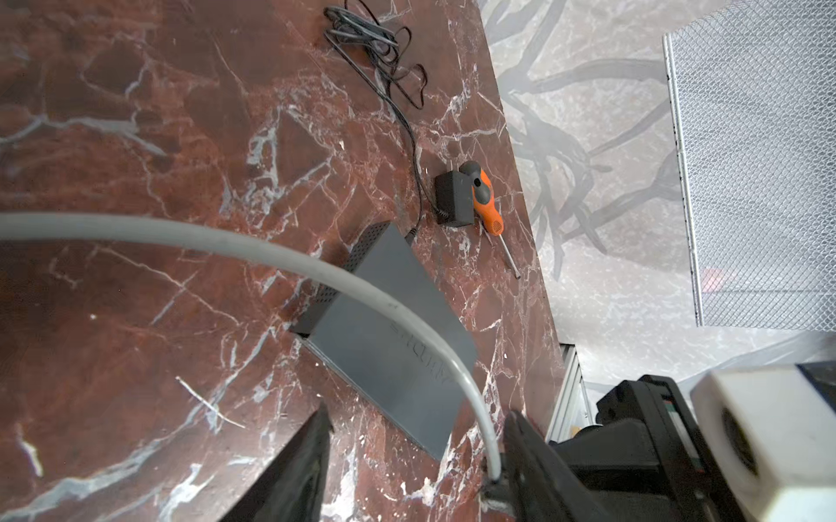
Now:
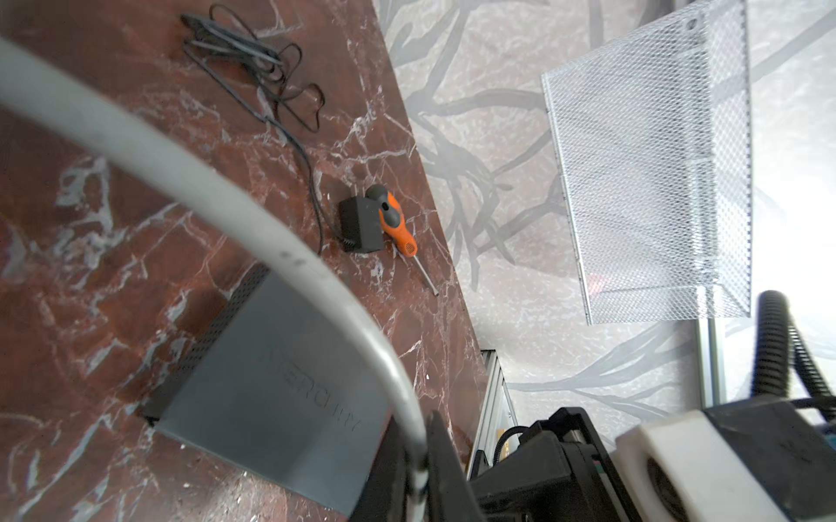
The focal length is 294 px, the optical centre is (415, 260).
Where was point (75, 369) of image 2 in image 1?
[256, 288]
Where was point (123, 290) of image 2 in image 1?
[283, 234]
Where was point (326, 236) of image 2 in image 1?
[424, 208]
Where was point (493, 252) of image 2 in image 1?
[582, 239]
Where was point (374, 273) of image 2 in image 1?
[462, 247]
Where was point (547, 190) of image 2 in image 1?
[656, 172]
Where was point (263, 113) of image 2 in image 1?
[379, 91]
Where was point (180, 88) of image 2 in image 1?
[321, 71]
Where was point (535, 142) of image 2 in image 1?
[645, 117]
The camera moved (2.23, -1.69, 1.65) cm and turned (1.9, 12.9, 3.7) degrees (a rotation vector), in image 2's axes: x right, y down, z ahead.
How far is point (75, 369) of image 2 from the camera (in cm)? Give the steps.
In image 1: (256, 288)
Lens distortion: small
Without the rotation = (256, 288) rotated by (-1.9, -12.9, -3.7) degrees = (159, 318)
Disparity in x = 159 − 75 = 84 px
Pixels from centre = 159 − 415 = -256 px
Depth = (focal length × move right − pixels from centre × move ahead) ÷ disparity = (294 × 2.23 − (-256) × 1.65) ÷ 84 = (655.62 − (-422.4)) ÷ 84 = 1078.02 ÷ 84 = 12.8 cm
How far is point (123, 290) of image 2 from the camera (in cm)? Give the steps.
In image 1: (283, 234)
Lens distortion: small
Without the rotation = (283, 234) rotated by (-1.9, -12.9, -3.7) degrees = (192, 253)
Disparity in x = 192 − 123 = 69 px
Pixels from centre = 192 − 415 = -223 px
Depth = (focal length × move right − pixels from centre × move ahead) ÷ disparity = (294 × 2.23 − (-223) × 1.65) ÷ 69 = (655.62 − (-367.95)) ÷ 69 = 1023.57 ÷ 69 = 14.8 cm
